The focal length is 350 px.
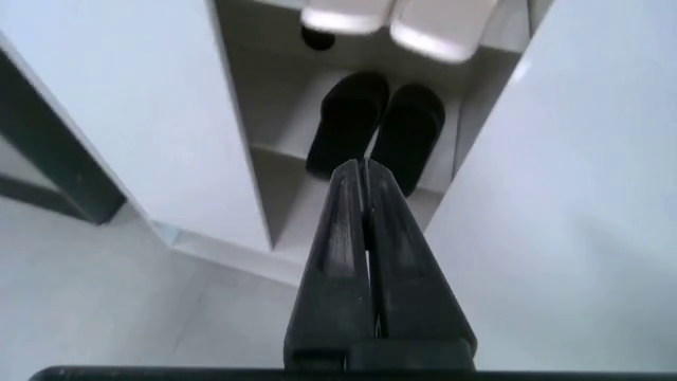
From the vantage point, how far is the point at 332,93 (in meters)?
0.483

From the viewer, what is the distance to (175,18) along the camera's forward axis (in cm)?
24.0

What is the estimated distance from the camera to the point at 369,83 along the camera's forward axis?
0.498 metres

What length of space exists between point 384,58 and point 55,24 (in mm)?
387

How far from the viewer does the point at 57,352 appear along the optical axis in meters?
0.675

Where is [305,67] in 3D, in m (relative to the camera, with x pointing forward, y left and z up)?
(0.550, 0.051, 0.194)

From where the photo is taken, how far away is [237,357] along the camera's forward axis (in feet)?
2.162

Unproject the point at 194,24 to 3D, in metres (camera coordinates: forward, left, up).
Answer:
(0.241, 0.100, 0.115)

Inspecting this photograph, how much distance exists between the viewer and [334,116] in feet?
1.542

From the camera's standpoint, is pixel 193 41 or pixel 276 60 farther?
pixel 276 60

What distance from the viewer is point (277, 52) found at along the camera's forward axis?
56.5cm

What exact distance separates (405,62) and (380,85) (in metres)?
0.055

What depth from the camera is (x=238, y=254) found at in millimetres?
706

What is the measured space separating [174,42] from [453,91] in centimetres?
39.8

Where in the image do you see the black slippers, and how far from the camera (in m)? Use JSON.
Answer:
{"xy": [378, 122], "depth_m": 0.476}

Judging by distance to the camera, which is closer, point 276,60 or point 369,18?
point 369,18

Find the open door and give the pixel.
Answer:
[593,191]

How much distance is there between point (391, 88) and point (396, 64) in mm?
36
